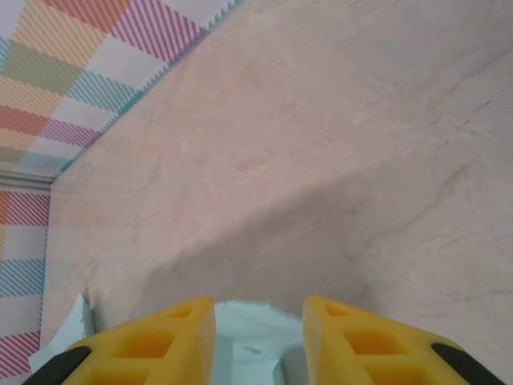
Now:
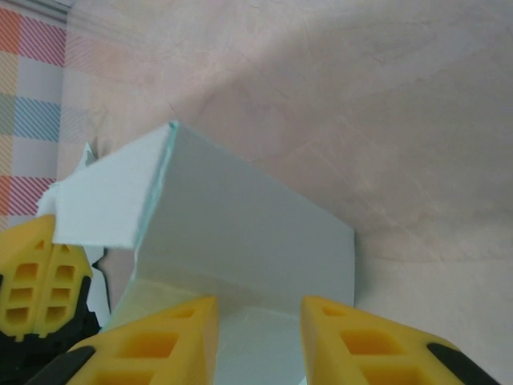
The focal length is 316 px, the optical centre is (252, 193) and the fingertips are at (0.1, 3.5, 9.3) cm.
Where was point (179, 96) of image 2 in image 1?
[160, 253]
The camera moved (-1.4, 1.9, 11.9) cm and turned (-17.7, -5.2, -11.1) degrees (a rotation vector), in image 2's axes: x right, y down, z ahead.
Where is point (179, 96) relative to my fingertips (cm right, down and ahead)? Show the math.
Match in image 1: (160, 253)
Lens distortion: small
Without the rotation = (160, 253) rotated by (17.7, 5.2, 11.1) degrees = (190, 139)
Parallax in y = 139 - 96 = 43 px
Pixels from centre = 139 - 193 = -54 px
Depth = (focal length * move down - pixels from centre * move ahead) / parallax = (316 * 1.9 - (-54) * 11.9) / 43 = (600.4 - (-642.6)) / 43 = 1243 / 43 = 28.9 cm
Right of the camera = (x - centre x) * depth / focal length = (179 - 252) * 28.9 / 316 = -6.7 cm
Down from the camera = (y - centre y) * depth / focal length = (96 - 193) * 28.9 / 316 = -8.9 cm
From the fingertips = (right, down, depth) - fingertips = (-6.7, -8.9, 28.9) - (0.1, 3.5, 9.3) = (-6.8, -12.4, 19.6) cm
Between the fingers? no
